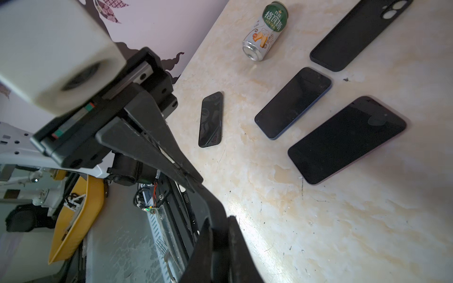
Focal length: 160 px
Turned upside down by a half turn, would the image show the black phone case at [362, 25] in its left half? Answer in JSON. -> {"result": "yes"}
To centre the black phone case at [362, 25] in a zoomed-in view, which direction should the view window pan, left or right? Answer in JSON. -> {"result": "right"}
